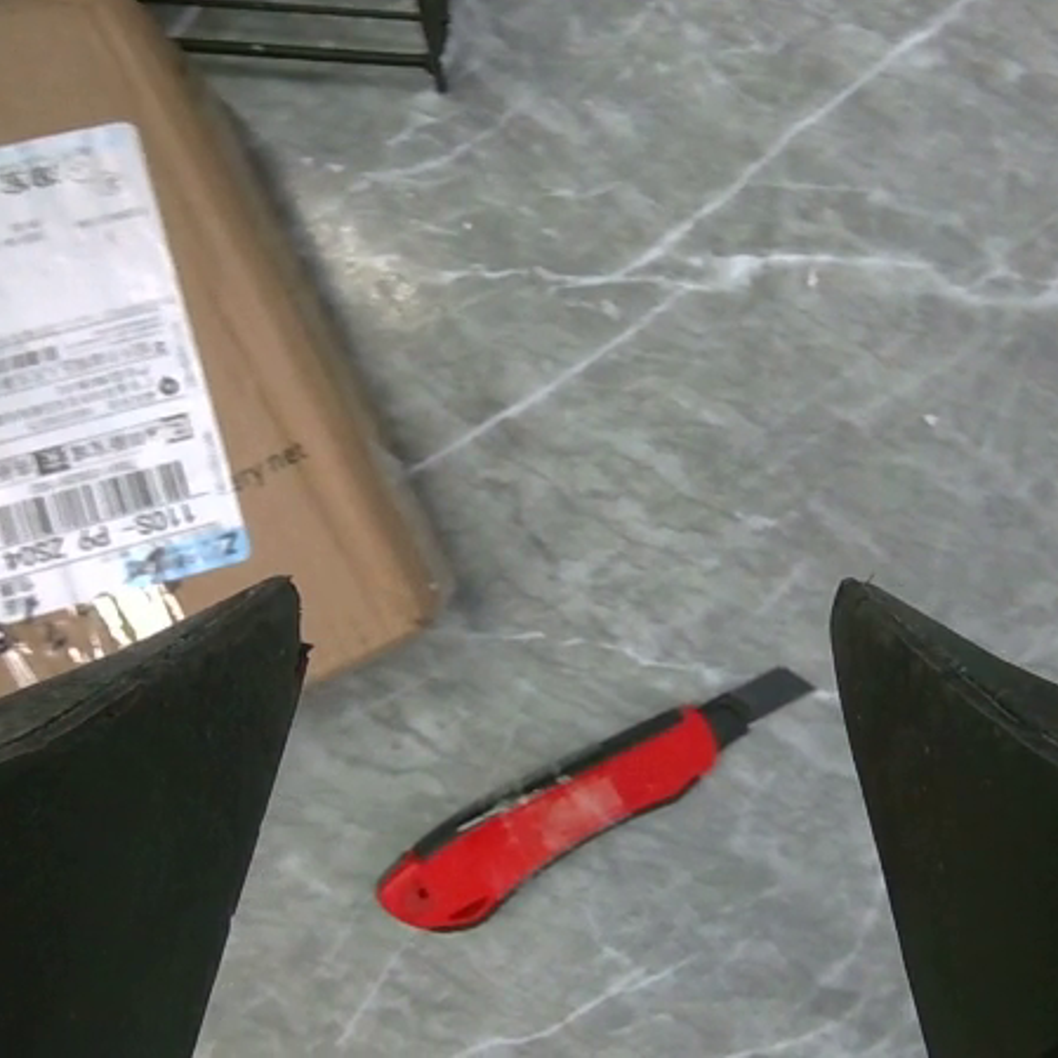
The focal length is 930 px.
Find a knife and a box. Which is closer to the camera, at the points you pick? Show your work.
Knife: pixel (477, 856), depth ≈ 35.5 cm
Box: pixel (100, 422), depth ≈ 26.2 cm
Compare the depths: 26.2 < 35.5
Answer: box
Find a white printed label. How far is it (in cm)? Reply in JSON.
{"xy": [27, 258], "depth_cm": 25.9}
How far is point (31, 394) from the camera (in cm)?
26.0
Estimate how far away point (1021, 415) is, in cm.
39.1
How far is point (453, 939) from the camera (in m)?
0.378
